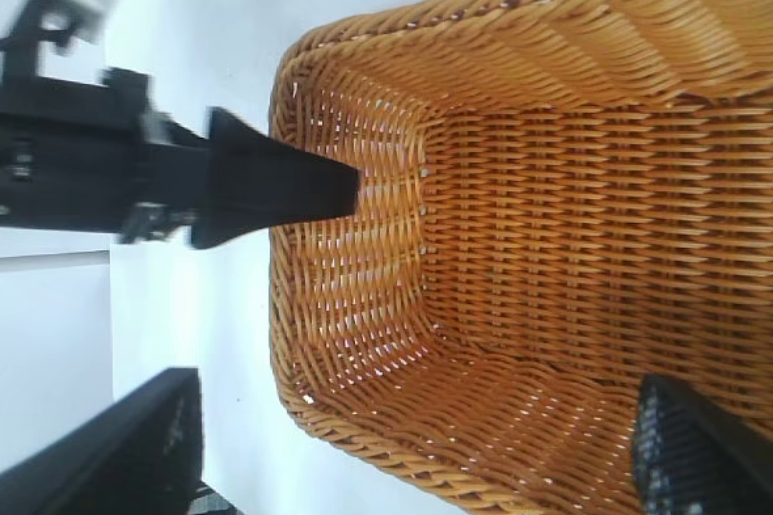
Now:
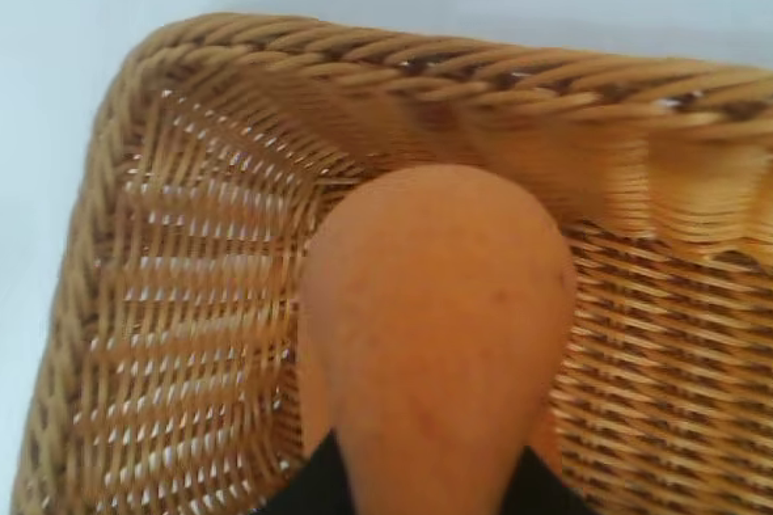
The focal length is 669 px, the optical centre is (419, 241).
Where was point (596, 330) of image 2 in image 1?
[609, 181]
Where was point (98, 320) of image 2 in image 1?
[295, 232]
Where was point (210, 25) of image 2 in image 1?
[310, 37]
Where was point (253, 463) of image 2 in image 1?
[414, 326]
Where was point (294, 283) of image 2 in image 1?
[417, 201]
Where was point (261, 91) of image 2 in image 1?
[351, 70]
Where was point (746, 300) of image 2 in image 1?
[704, 129]
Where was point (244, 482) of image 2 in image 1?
[410, 338]
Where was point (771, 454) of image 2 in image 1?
[738, 237]
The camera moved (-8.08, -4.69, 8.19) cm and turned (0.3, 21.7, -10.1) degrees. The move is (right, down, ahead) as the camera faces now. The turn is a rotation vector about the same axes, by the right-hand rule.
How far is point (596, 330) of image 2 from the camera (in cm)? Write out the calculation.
Same point in image 1: (609, 181)
Lens distortion: small
Without the rotation = (609, 181) rotated by (-0.3, -21.7, 10.1) degrees = (359, 198)
Disparity in x = 359 - 596 = -237 px
Pixels from centre = 359 - 419 = -60 px
Depth = (focal length × move right - pixels from centre × move ahead) / disparity = (669 × (-8.08) - (-60) × 8.19) / (-237) = (-5405.52 - (-491.4)) / (-237) = -4914.12 / (-237) = 20.7 cm
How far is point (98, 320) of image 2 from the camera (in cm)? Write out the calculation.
Same point in image 1: (295, 232)
Lens distortion: small
Without the rotation = (295, 232) rotated by (-0.3, -21.7, 10.1) degrees = (3, 184)
Disparity in y = 184 - 320 = -136 px
Pixels from centre = 184 - 241 = -57 px
Depth = (focal length × move down - pixels from centre × move ahead) / disparity = (669 × (-4.69) - (-57) × 8.19) / (-136) = (-3137.61 - (-466.83)) / (-136) = -2670.78 / (-136) = 19.6 cm
